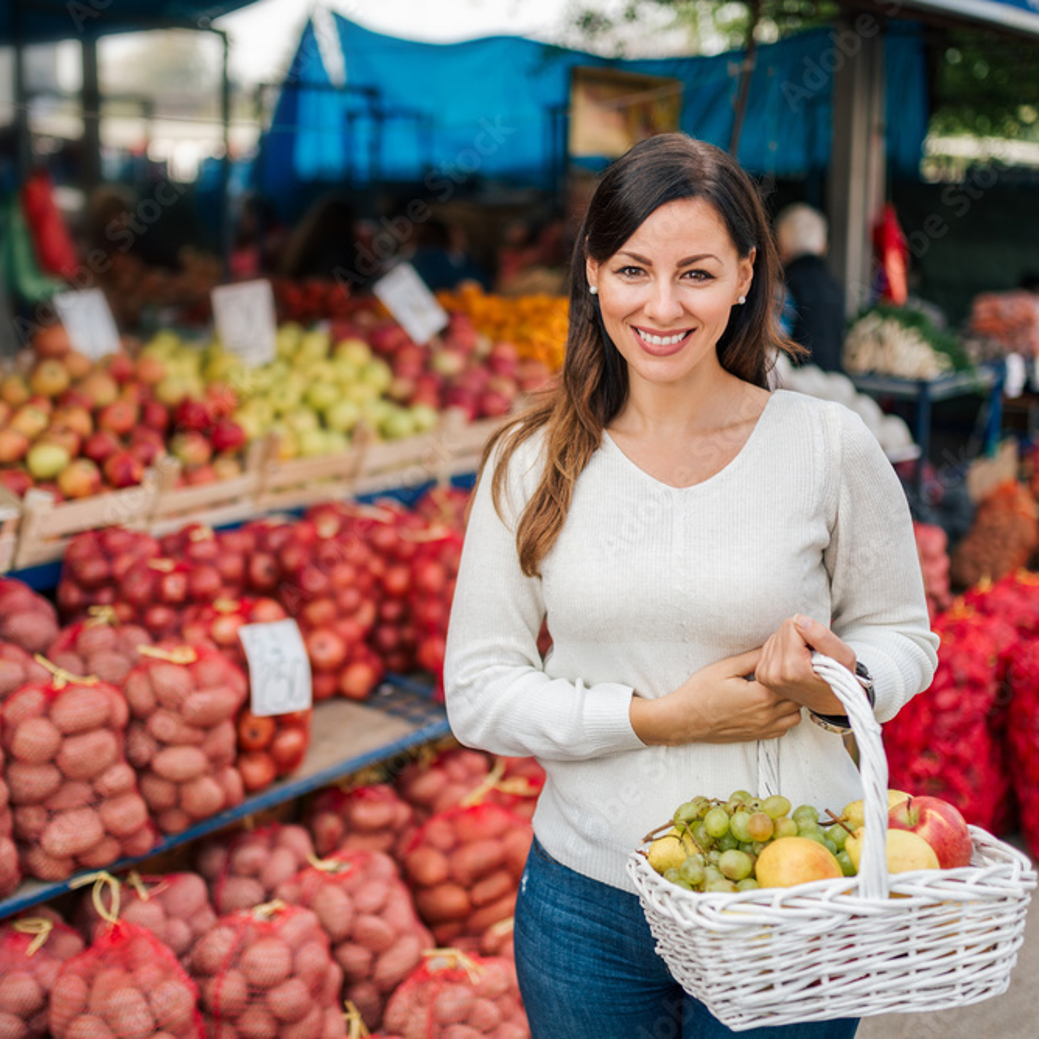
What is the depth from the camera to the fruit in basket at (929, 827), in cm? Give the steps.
Edges: (895, 804), (969, 862)
True size parallel to the image plane ≈ 12.9 cm
Apparent size = √((969 - 895)² + (862 - 804)²) = 94 px
Focal length ≈ 1170 px
Depth = focal length × true size / apparent size = 1170 × 12.9 / 94 = 160.6 cm
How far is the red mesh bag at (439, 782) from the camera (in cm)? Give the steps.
Edges: (402, 796), (494, 757)
True size parallel to the image plane ≈ 29.7 cm
Apparent size = √((494 - 402)² + (796 - 757)²) = 100 px
Depth = focal length × true size / apparent size = 1170 × 29.7 / 100 = 347.5 cm
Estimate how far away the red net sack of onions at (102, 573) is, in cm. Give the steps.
Edges: (144, 531), (62, 618)
True size parallel to the image plane ≈ 33.2 cm
Apparent size = √((144 - 62)² + (618 - 531)²) = 120 px
Depth = focal length × true size / apparent size = 1170 × 33.2 / 120 = 323.7 cm
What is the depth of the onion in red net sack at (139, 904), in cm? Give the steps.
Edges: (82, 897), (215, 922)
True size parallel to the image plane ≈ 32.0 cm
Apparent size = √((215 - 82)² + (922 - 897)²) = 135 px
Depth = focal length × true size / apparent size = 1170 × 32.0 / 135 = 277.3 cm
